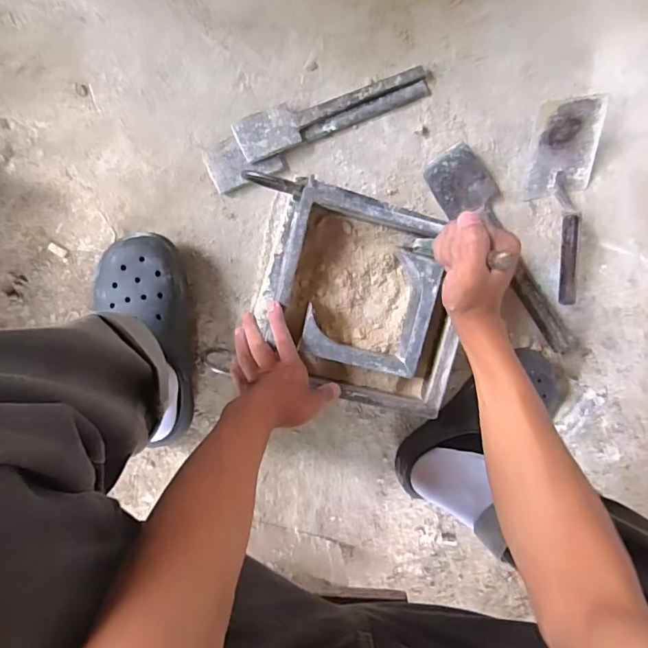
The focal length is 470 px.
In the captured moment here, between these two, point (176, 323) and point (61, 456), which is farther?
point (176, 323)

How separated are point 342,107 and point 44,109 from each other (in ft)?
1.278

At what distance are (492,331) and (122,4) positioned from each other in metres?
0.627

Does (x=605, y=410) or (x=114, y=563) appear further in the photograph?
(x=605, y=410)

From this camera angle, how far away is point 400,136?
26.52 inches

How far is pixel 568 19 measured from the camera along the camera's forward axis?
2.247 ft

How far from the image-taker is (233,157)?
25.15 inches

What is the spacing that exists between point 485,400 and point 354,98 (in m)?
0.448

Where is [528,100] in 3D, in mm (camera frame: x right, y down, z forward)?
(298, -326, 691)

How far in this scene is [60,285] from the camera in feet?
2.075

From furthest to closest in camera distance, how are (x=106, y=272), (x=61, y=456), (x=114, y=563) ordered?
(x=106, y=272), (x=114, y=563), (x=61, y=456)

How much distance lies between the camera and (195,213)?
0.648 metres

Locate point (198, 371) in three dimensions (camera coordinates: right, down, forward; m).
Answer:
(-0.179, 0.068, 0.674)

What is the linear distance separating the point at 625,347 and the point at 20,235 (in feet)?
2.934

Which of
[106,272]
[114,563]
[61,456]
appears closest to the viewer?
[61,456]

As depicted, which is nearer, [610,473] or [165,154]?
[165,154]

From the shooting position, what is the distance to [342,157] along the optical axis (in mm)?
667

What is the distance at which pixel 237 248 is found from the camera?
2.161ft

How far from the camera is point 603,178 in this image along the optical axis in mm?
709

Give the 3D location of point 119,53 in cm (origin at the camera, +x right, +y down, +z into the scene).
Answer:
(-26.9, -35.6, 62.3)

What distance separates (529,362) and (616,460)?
26.6 cm

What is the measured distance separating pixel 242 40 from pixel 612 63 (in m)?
0.537

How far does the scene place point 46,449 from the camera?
0.691ft
